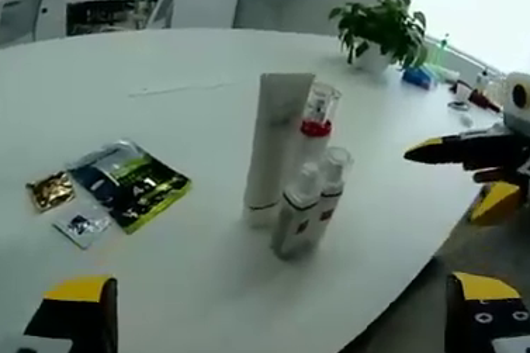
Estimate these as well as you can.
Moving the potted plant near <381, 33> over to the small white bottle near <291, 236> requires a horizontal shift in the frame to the left.
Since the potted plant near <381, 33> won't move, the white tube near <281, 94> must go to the right in the image to meet it.
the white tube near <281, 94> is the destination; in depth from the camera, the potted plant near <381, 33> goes closer
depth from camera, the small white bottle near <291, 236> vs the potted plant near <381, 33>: closer
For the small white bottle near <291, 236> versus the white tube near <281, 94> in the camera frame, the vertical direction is down.
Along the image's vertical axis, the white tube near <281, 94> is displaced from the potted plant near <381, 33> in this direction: down.
